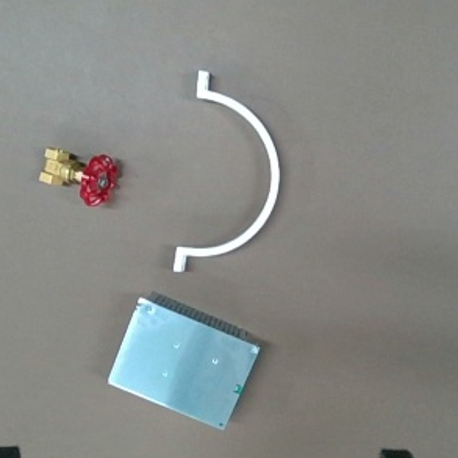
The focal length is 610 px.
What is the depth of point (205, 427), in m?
0.66
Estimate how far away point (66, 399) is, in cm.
66.3
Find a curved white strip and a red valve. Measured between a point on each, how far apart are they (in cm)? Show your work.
Curved white strip: at (203, 94), depth ≈ 58.6 cm
Red valve: at (99, 177), depth ≈ 58.4 cm
Difference in the image plane ≈ 12.9 cm
Depth difference = 58.6 - 58.4 = 0.2 cm
Distance = sqrt(difference in the image plane^2 + depth difference^2) = sqrt(12.9^2 + 0.2^2) = 12.9 cm
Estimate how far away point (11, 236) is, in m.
0.64
